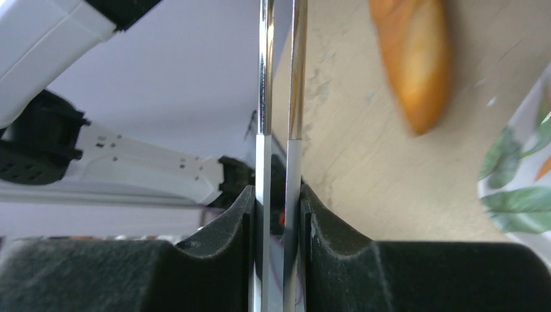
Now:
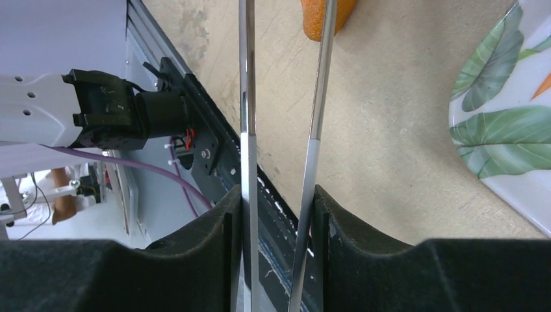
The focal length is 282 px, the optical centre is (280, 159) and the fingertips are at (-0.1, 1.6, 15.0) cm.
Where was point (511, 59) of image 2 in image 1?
[516, 157]
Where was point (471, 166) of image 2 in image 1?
[496, 224]
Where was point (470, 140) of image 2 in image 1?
[496, 207]
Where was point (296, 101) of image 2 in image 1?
[374, 186]
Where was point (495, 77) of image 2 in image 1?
[508, 168]
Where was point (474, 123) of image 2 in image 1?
[498, 197]
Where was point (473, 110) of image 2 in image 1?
[497, 188]
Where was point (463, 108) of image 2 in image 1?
[489, 187]
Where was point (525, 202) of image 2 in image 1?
[542, 252]
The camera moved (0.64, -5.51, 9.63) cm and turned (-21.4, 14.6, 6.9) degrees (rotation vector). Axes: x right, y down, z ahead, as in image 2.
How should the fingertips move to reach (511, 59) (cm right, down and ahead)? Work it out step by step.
Match in image 1: (516, 157)
Lens distortion: small
With the camera's turn undone = (516, 157) rotated by (21.4, -14.6, -6.9) degrees = (419, 32)
Shift in x = 419 - 511 = -92 px
Pixels from centre = 419 - 280 = 139 px
Depth = (focal length * move right - pixels from centre * move ahead) / shift = (282 * 0.64 - 139 * 9.63) / (-92) = (180.48 - 1338.57) / (-92) = -1158.09 / (-92) = 12.6 cm
Right of the camera ~ 10.5 cm
Down from the camera ~ -4.6 cm
Offset = (right, down, depth) - fingertips = (10.5, -4.6, 12.6) - (-0.1, 1.6, 15.0) = (10.6, -6.2, -2.4) cm
Between the fingers? no
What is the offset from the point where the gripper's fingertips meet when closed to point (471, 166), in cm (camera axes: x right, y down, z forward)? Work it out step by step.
Match in image 1: (496, 224)
Lens distortion: small
With the camera's turn undone = (496, 224) rotated by (21.4, -14.6, -6.9) degrees = (398, 96)
Shift in x = 398 - 471 = -73 px
Pixels from centre = 398 - 280 = 118 px
Depth = (focal length * move right - pixels from centre * move ahead) / shift = (282 * 0.64 - 118 * 9.63) / (-73) = (180.48 - 1136.34) / (-73) = -955.86 / (-73) = 13.1 cm
Right of the camera ~ 9.0 cm
Down from the camera ~ 0.3 cm
Offset = (right, down, depth) - fingertips = (9.0, 0.3, 13.1) - (-0.1, 1.6, 15.0) = (9.1, -1.3, -1.9) cm
Between the fingers? no
